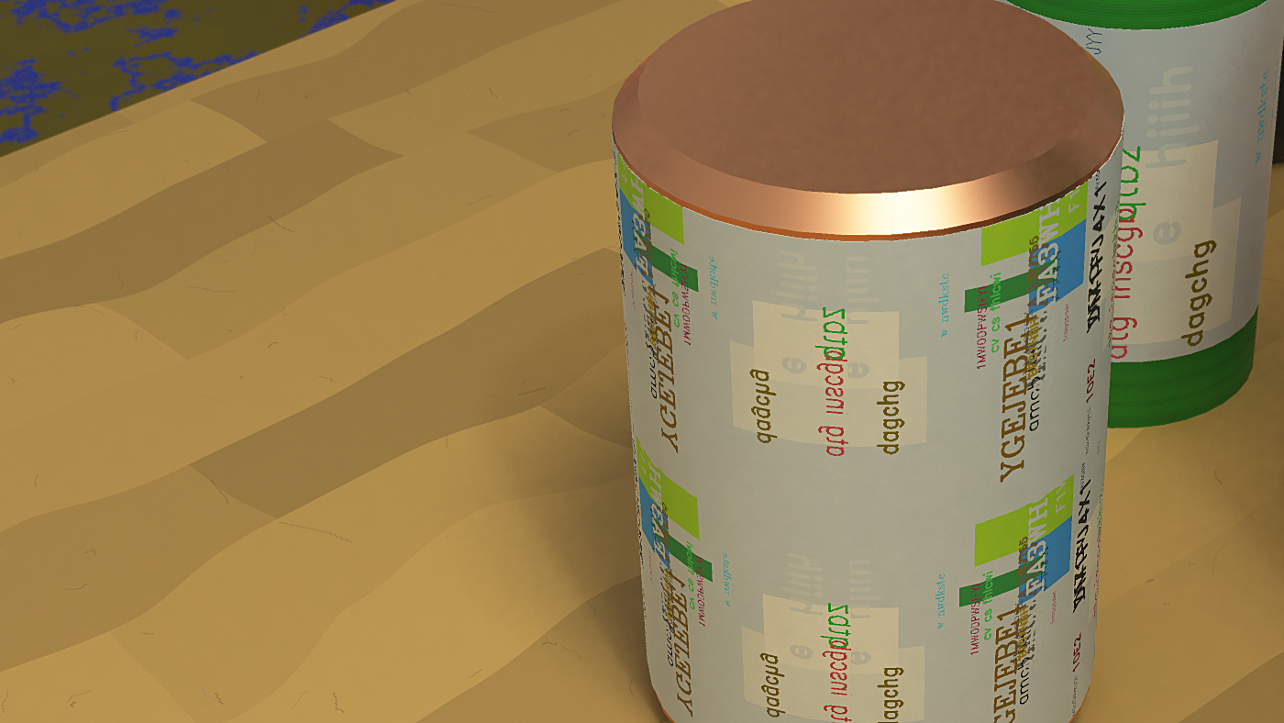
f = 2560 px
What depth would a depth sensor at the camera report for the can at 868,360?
0.353 meters
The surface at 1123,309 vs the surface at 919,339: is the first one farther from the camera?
Yep
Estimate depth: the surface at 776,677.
0.389 meters
